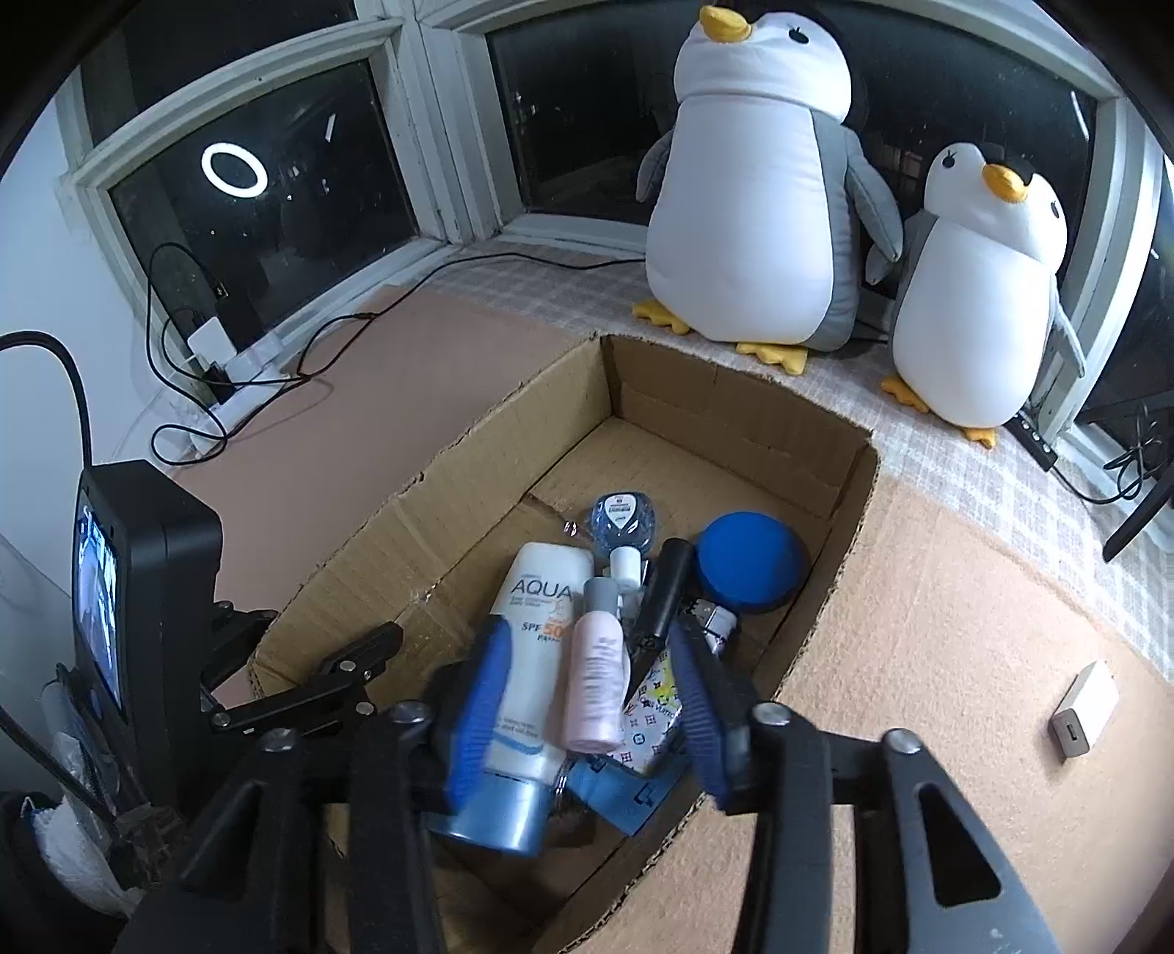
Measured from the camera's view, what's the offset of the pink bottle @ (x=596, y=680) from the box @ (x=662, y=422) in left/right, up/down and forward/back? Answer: 0.041m to the left, then 0.116m down, then 0.111m back
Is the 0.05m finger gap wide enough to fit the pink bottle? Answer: yes
